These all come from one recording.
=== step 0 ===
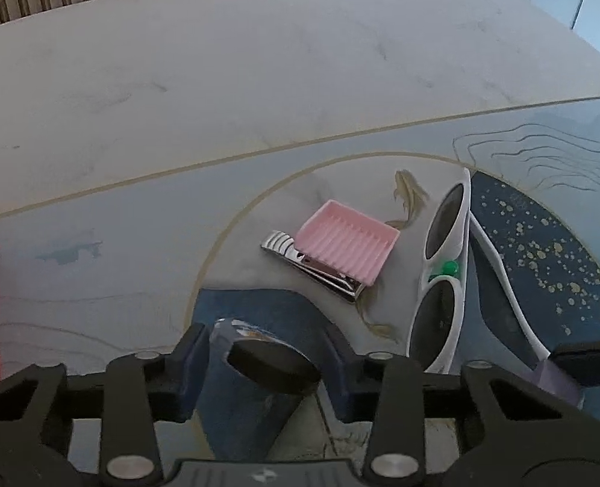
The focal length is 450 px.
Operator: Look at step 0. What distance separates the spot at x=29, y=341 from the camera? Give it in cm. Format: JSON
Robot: {"result_cm": 18.4}
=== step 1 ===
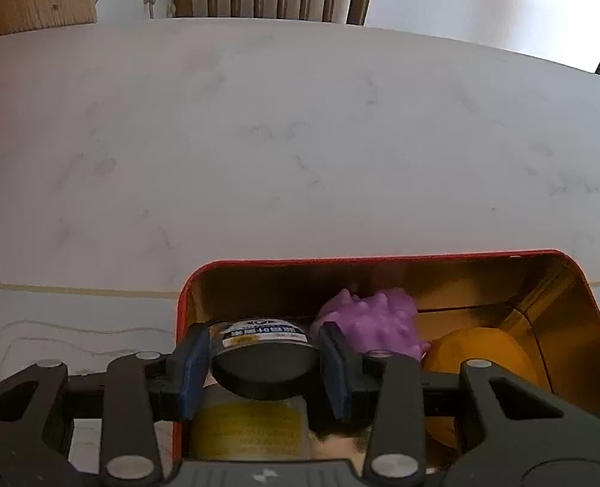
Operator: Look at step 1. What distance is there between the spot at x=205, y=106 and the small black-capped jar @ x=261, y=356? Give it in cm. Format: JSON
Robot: {"result_cm": 23.5}
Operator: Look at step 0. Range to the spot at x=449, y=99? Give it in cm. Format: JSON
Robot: {"result_cm": 32.6}
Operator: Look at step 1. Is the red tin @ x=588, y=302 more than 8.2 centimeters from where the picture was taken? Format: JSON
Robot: {"result": true}
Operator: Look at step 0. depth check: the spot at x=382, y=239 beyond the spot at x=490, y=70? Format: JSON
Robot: {"result": false}
